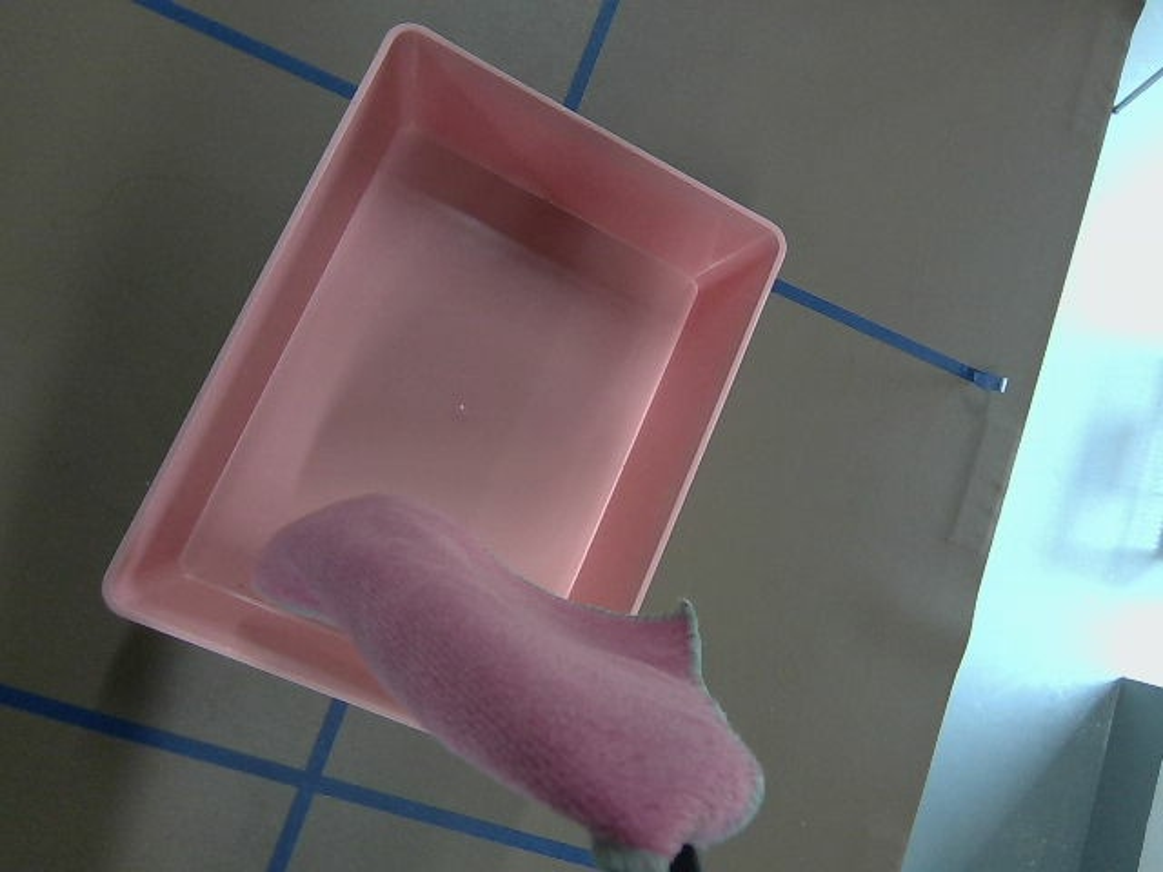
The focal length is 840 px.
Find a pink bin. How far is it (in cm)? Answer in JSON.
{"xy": [495, 327], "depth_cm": 53.8}
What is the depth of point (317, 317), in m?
0.512
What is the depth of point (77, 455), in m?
0.477
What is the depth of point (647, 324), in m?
0.563
